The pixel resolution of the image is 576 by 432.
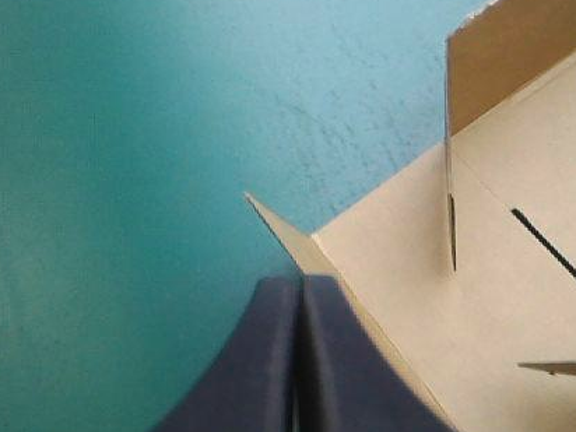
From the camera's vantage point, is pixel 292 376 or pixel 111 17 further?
pixel 111 17

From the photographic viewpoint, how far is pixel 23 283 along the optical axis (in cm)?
44.7

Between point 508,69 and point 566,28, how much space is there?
4.1 cm

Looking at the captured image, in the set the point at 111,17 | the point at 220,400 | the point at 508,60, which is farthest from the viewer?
the point at 111,17

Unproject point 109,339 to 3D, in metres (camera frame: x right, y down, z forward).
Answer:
(-0.106, 0.072, 0.423)

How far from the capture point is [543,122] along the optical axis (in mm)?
419

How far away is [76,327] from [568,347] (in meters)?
0.28

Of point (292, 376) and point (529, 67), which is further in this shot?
point (529, 67)

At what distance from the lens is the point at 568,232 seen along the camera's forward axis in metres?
0.39

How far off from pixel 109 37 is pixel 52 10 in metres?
0.06

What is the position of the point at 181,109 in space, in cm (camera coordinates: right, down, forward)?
(-7.5, -7.5, 48.2)

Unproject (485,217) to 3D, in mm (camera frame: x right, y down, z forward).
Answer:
(116, 1, 406)

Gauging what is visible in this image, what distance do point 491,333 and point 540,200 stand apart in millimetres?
84

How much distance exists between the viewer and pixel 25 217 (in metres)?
0.47

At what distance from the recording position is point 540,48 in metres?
0.40

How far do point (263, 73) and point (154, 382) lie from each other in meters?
0.22

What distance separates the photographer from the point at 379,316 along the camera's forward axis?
0.40 m

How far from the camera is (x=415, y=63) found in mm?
467

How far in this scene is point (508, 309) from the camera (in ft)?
1.26

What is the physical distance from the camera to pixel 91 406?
1.343 feet

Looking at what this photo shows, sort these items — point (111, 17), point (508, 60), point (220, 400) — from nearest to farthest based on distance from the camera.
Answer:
point (220, 400)
point (508, 60)
point (111, 17)

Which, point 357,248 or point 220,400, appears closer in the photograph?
point 220,400

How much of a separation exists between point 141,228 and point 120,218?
0.056ft
